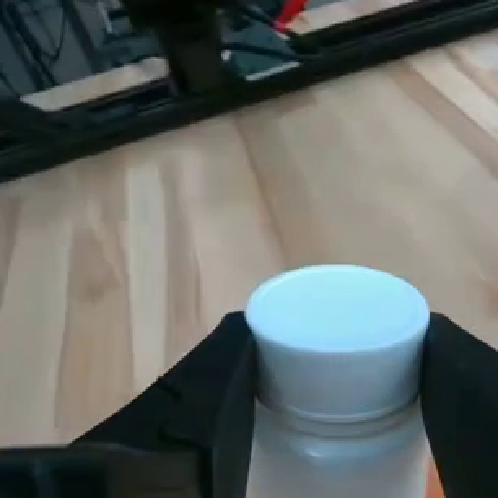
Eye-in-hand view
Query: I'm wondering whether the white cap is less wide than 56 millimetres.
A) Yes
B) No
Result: A) Yes
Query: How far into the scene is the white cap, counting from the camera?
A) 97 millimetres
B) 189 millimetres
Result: A) 97 millimetres
